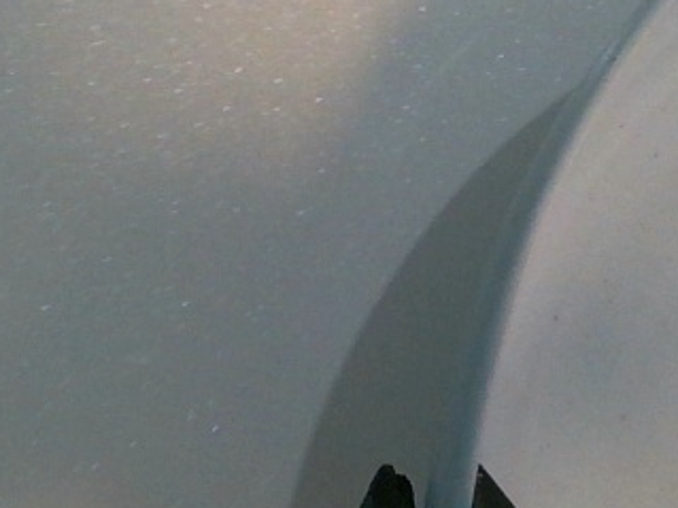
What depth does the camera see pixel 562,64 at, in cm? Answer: ~11.8 centimeters
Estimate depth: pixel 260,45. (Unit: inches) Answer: ~4.2 inches
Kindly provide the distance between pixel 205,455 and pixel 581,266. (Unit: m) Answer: ~0.054 meters
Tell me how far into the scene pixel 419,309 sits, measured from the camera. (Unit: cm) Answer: ~11.0 centimeters
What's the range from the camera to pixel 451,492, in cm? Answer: ~8.8 centimeters
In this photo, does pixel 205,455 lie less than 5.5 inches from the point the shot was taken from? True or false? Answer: True
